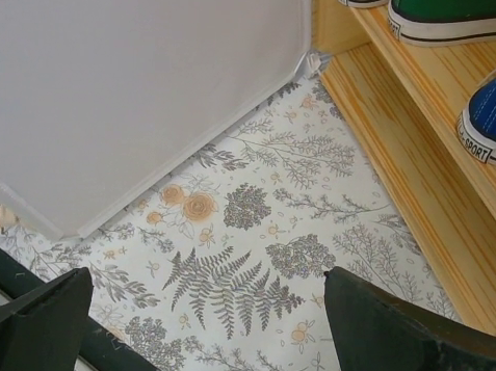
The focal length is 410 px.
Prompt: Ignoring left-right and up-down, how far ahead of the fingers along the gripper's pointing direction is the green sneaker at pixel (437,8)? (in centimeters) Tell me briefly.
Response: Approx. 26.0cm.

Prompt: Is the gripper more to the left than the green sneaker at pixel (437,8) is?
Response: Yes.

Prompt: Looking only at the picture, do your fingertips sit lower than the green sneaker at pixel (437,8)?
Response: Yes.

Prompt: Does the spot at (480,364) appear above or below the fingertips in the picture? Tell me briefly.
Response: In the picture, the spot at (480,364) is below the fingertips.

